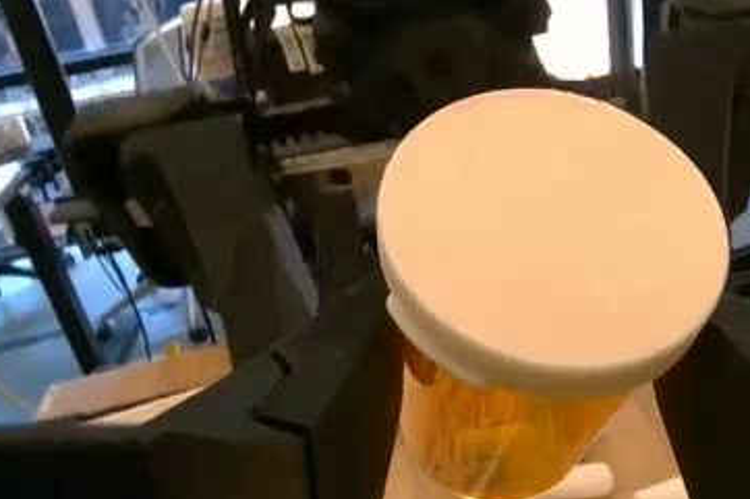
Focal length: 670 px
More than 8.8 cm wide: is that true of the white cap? no
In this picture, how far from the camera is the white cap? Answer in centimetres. 8.6 cm
